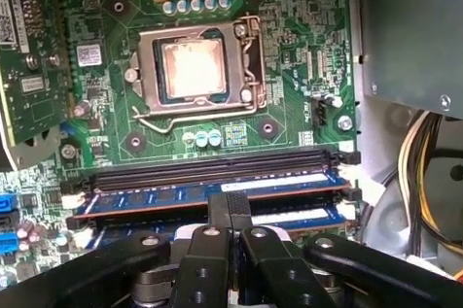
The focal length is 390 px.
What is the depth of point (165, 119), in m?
0.217
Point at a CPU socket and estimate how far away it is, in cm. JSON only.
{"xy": [199, 69], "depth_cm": 20.8}
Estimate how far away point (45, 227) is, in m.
0.226
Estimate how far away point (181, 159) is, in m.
0.219
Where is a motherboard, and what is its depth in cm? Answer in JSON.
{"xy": [139, 17], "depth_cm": 21.0}
